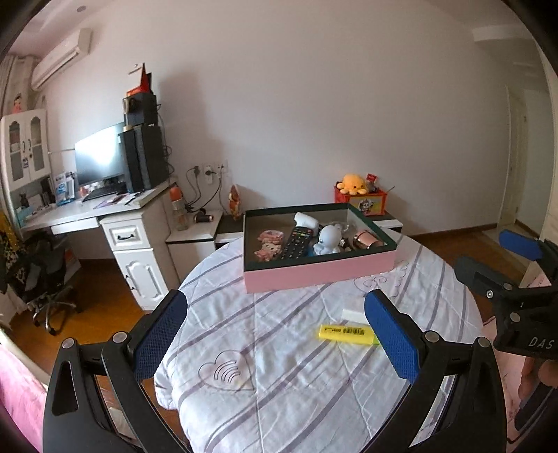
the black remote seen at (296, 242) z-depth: 42 centimetres
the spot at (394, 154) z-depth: 139 centimetres
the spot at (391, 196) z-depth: 153 centimetres
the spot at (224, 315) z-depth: 30 centimetres
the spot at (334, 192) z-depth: 145 centimetres
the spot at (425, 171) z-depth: 145 centimetres
